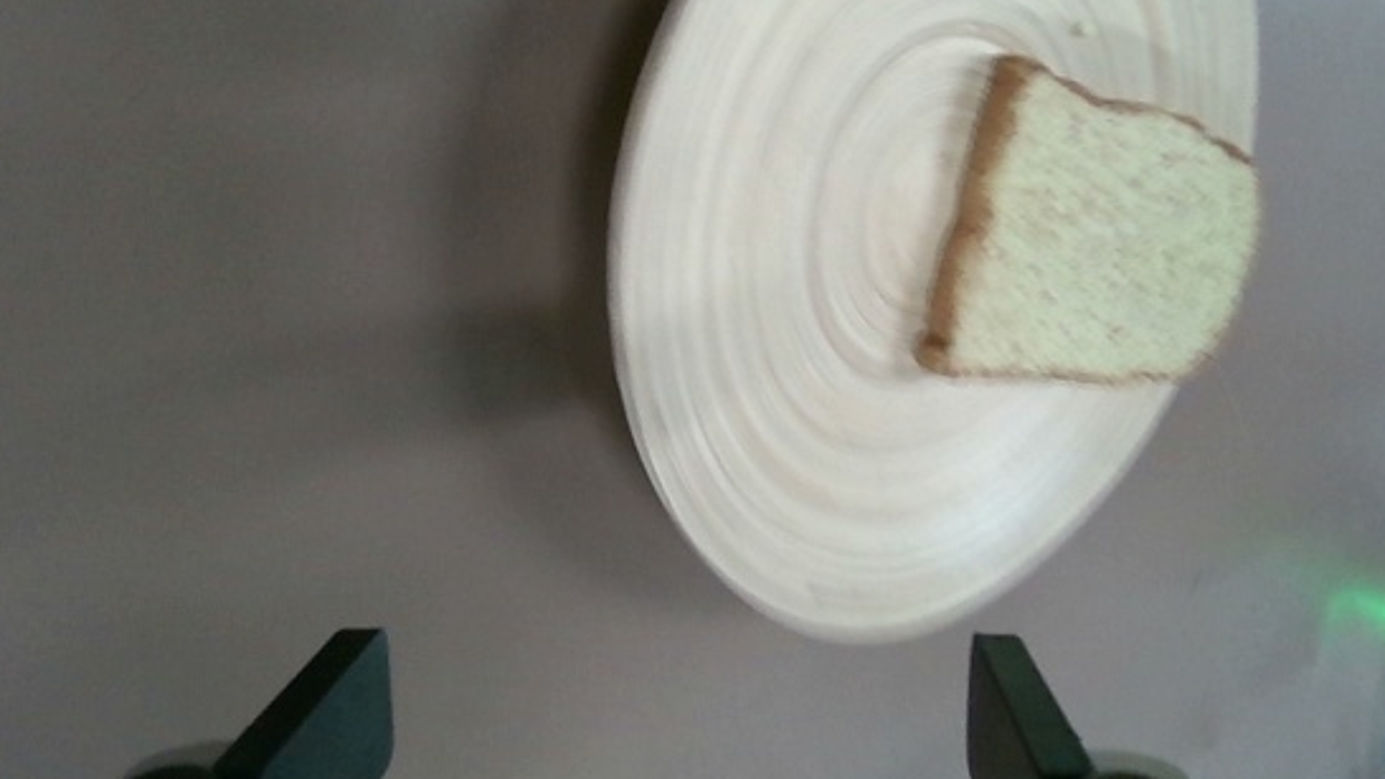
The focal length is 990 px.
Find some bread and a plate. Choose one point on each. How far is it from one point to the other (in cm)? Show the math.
Bread: at (1099, 234), depth ≈ 38.0 cm
Plate: at (848, 488), depth ≈ 35.9 cm
Difference across the image ≈ 13.7 cm
Depth difference = 38.0 - 35.9 = 2.1 cm
Straight-line distance = √(difference across the image² + depth difference²) = √(13.7² + 2.1²) = 13.9 cm
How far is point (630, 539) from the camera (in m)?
0.325
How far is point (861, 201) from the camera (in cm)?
32.9
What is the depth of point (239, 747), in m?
0.117
